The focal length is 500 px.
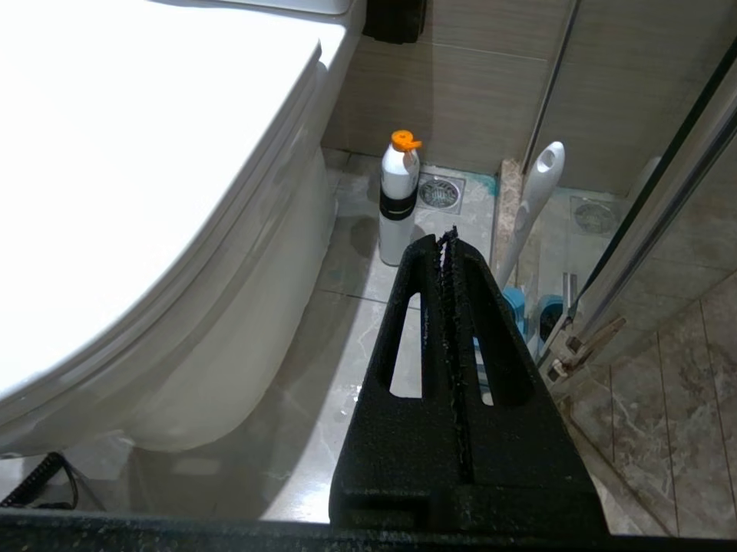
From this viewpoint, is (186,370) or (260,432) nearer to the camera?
(186,370)

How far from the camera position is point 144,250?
36.8cm

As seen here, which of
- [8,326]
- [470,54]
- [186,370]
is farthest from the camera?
[470,54]

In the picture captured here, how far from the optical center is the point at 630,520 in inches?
24.01

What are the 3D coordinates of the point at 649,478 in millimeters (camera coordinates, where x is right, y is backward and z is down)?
(372, -632, 267)

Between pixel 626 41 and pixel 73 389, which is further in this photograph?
pixel 626 41

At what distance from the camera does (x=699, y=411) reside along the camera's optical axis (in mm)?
682

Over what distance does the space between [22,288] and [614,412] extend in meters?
0.702

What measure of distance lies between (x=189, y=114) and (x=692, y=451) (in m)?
0.741

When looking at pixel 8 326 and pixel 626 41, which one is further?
pixel 626 41

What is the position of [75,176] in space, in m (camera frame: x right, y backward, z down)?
(-0.234, -0.405, -0.080)

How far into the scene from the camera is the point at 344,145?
1.045 meters

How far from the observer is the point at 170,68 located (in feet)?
1.588

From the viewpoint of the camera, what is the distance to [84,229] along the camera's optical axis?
1.235ft

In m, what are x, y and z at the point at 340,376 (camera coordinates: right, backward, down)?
(-0.041, -0.746, 0.149)

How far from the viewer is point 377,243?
35.30 inches

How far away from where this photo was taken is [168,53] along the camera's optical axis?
0.498 m

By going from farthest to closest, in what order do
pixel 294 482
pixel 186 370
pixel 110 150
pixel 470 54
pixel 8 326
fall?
1. pixel 470 54
2. pixel 294 482
3. pixel 186 370
4. pixel 110 150
5. pixel 8 326

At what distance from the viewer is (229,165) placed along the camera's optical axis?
415 millimetres

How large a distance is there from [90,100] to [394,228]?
450mm

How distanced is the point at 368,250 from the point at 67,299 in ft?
1.915

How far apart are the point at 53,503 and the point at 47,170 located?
0.465 metres

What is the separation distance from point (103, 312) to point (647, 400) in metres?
0.699
